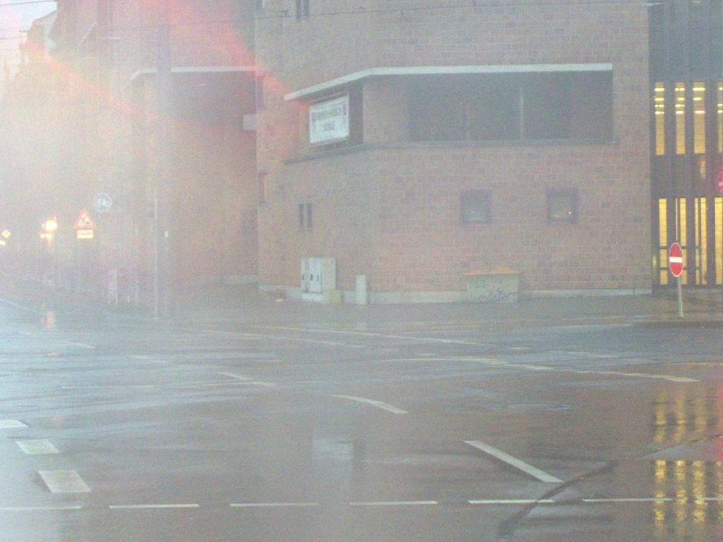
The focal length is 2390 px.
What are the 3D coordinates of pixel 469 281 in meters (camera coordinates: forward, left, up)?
(66.68, -3.00, -0.30)

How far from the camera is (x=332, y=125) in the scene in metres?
75.7

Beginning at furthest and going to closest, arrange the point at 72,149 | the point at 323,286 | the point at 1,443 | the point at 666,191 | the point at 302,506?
1. the point at 72,149
2. the point at 323,286
3. the point at 666,191
4. the point at 302,506
5. the point at 1,443

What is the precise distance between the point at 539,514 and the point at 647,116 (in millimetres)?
53049

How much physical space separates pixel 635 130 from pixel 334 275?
11511 millimetres

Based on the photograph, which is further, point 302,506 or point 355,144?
point 355,144

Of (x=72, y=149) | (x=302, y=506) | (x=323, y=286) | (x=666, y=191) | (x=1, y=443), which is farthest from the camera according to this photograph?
(x=72, y=149)

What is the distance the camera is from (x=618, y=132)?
2689 inches

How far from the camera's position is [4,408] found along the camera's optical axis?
35.6ft

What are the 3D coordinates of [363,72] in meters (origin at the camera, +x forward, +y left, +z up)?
(70.03, -0.07, 5.76)

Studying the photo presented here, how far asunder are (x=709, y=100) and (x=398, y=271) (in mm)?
9842

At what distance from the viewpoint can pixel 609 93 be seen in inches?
2690

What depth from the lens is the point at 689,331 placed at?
40.6 metres

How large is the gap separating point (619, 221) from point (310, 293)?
14718mm

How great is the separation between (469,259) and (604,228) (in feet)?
12.6

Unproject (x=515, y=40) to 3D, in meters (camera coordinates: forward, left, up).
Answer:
(66.50, -4.30, 6.36)

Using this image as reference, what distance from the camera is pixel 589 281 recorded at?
6645 cm

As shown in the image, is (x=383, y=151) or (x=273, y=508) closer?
(x=273, y=508)

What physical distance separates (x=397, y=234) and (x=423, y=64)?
15.6 ft

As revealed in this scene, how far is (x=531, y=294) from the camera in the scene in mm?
65143

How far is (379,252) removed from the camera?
226ft

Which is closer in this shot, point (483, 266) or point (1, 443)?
point (1, 443)

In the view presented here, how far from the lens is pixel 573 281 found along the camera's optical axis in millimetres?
66489
